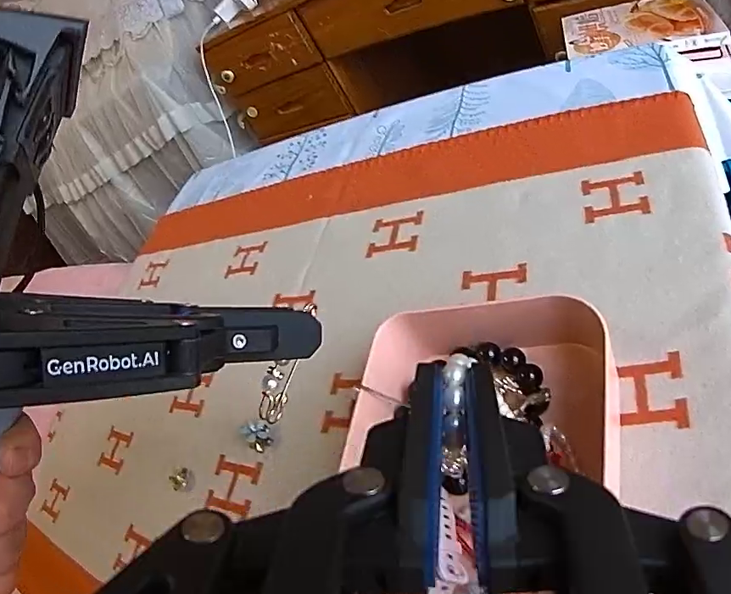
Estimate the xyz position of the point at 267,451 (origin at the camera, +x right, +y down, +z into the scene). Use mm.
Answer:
(-69, 106, 342)

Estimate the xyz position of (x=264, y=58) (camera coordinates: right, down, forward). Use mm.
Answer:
(-265, -572, 1159)

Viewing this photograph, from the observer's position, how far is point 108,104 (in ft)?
4.481

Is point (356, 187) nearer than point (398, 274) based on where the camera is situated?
No

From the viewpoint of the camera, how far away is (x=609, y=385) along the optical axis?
0.203m

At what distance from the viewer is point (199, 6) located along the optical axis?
127.9 cm

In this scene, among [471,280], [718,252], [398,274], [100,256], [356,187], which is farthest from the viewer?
[100,256]

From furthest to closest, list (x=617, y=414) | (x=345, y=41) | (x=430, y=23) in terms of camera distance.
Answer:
(x=345, y=41)
(x=430, y=23)
(x=617, y=414)

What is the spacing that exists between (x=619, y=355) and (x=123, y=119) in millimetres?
1538

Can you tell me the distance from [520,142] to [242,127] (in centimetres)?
113.8

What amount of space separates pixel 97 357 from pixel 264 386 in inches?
10.65

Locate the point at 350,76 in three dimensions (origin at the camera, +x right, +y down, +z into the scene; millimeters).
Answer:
(-48, -532, 1185)

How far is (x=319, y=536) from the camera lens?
0.071 m

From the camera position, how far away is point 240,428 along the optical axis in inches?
14.55

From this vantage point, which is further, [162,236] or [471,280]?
[162,236]

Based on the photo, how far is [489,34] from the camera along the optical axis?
1004mm

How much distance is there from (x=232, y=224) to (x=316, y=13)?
0.706 metres

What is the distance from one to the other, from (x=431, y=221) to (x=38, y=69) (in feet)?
1.062

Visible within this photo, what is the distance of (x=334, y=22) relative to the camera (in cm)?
102.8

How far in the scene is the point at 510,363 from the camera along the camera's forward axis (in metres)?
0.273

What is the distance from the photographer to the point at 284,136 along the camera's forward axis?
1356 millimetres

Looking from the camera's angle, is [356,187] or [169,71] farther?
[169,71]

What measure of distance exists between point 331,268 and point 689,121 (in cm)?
31.1
